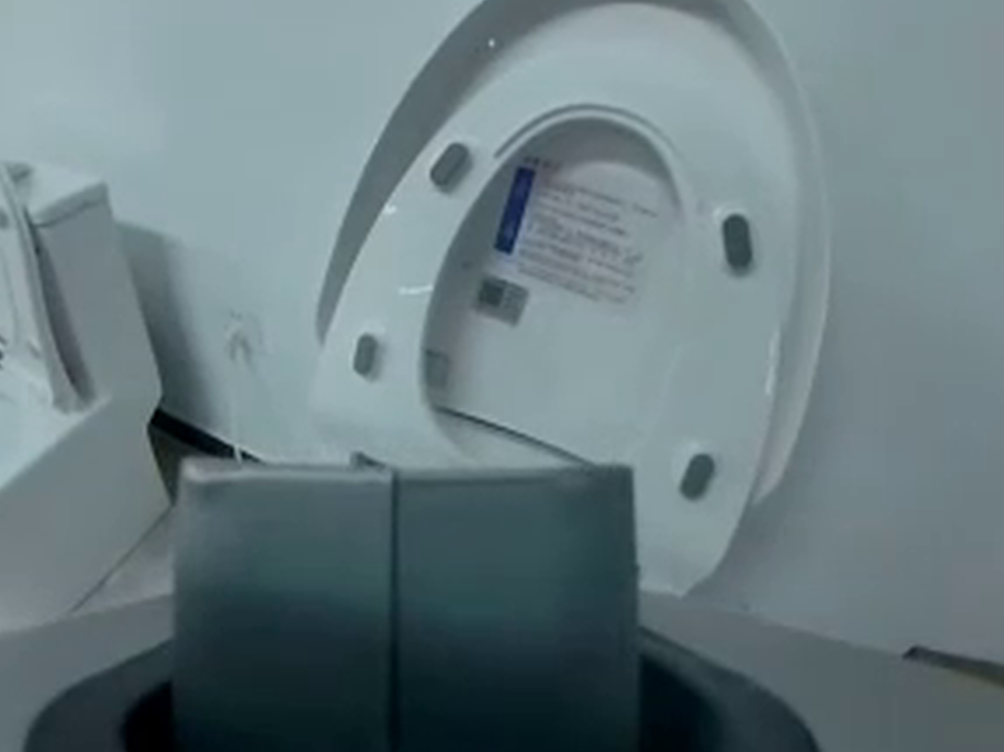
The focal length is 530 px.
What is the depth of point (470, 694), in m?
0.065
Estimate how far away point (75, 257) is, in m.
0.641
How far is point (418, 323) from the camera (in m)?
0.444
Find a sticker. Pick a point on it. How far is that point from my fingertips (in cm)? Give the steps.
Where the fingertips would meet: at (405, 563), depth ~ 10.7 cm
Sticker: at (582, 232), depth ~ 44.1 cm
Ahead = object depth - fingertip depth = 44.1 - 10.7 = 33.4 cm
Right of the fingertips ~ 13.1 cm
Down from the fingertips ~ -12.3 cm
Total distance = sqrt(ahead**2 + right**2 + down**2) = sqrt(33.4**2 + 13.1**2 + (-12.3)**2) = 37.9 cm
